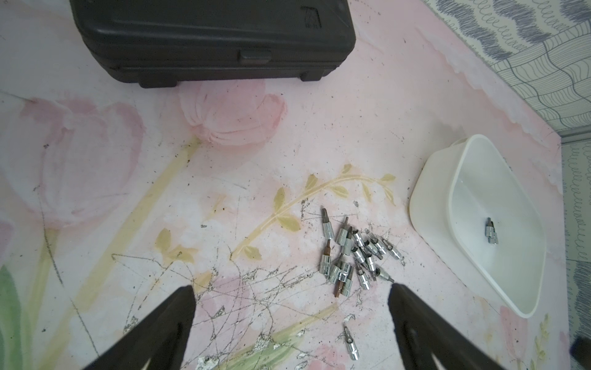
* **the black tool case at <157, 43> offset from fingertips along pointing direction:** 10.6 centimetres.
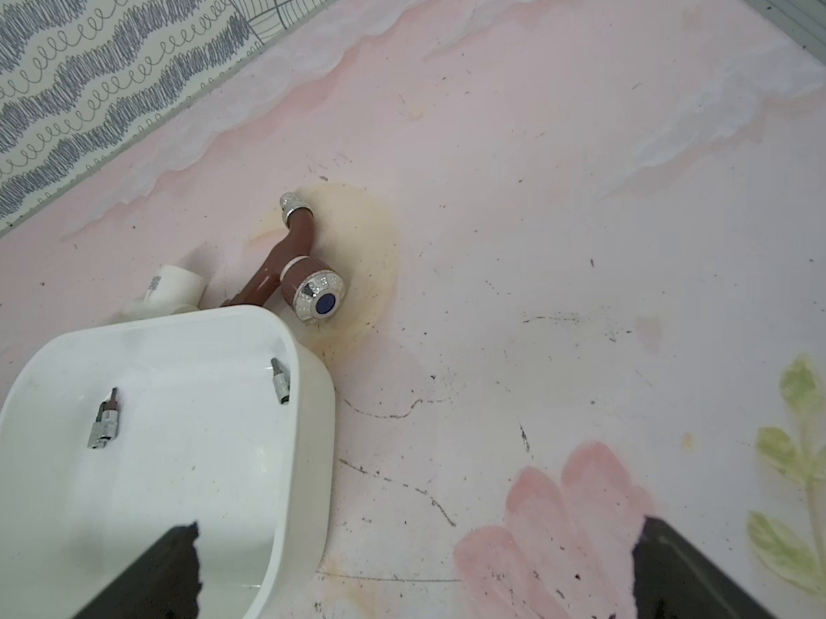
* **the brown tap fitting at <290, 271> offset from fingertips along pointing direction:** 21.9 centimetres.
